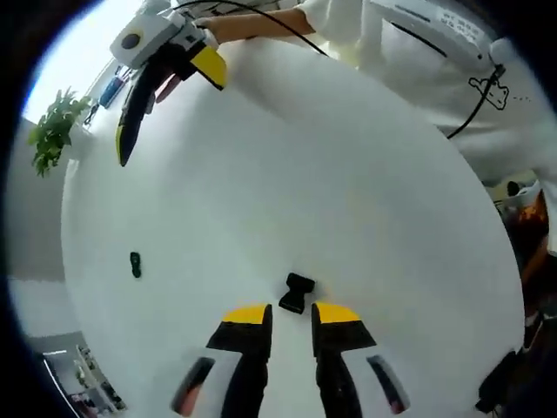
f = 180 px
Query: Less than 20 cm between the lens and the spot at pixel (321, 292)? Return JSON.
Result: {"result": true}
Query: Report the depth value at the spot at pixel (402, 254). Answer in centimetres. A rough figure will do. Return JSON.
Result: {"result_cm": 12}
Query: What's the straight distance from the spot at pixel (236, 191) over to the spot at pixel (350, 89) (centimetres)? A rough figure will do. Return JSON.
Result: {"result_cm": 16}
